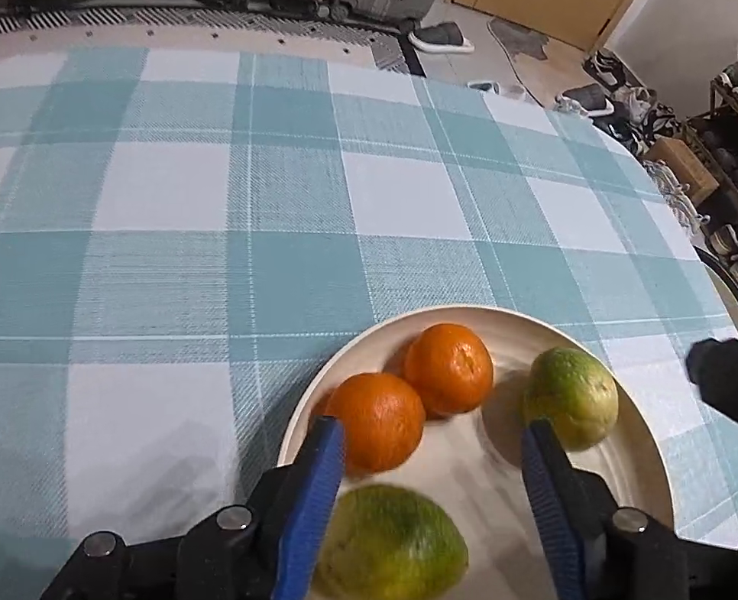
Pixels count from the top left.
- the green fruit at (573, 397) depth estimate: 20.4 cm.
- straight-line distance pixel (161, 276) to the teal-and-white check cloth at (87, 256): 4.7 cm.
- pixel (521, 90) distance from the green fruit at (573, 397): 163.1 cm.
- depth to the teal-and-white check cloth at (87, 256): 22.1 cm.
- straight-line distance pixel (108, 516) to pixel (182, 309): 10.6 cm.
